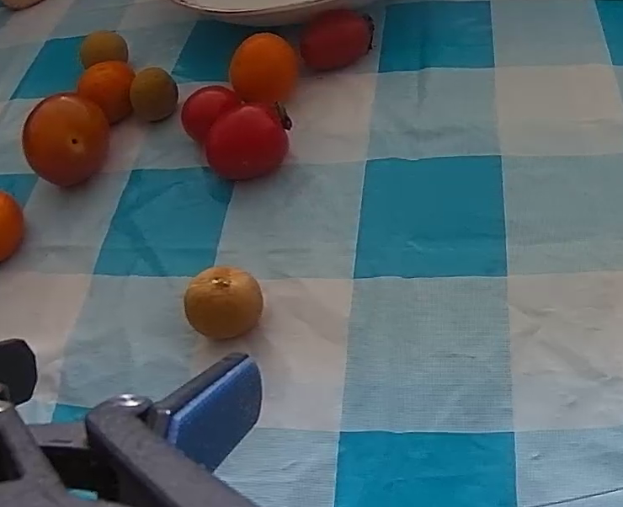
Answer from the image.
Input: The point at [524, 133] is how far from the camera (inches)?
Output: Maybe 9.9 in.
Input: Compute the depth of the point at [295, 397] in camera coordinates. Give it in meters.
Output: Maybe 0.208 m.
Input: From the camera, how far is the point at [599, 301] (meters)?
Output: Close to 0.201 m.
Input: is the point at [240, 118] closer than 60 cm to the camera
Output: Yes.
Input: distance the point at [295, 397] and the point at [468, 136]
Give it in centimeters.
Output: My estimate is 13.0 cm.
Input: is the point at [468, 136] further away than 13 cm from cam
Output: Yes.
